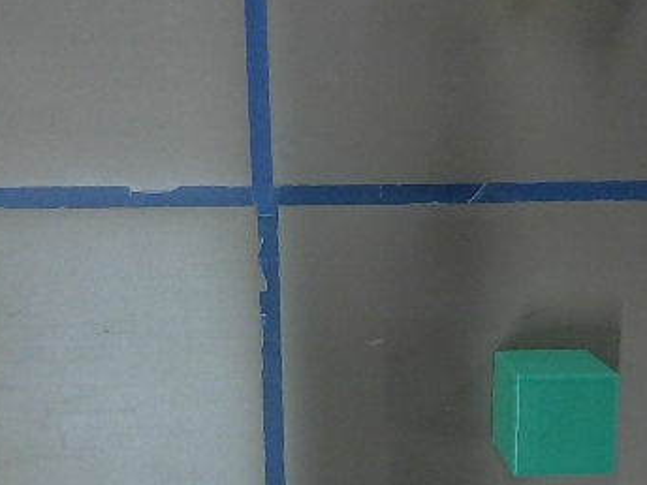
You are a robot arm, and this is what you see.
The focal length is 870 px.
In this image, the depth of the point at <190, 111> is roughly 41.8 cm.
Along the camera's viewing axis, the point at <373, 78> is 41.8 cm out.
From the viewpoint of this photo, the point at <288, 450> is 43.9 cm away.
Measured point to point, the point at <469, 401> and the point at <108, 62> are 23.7 cm apart.
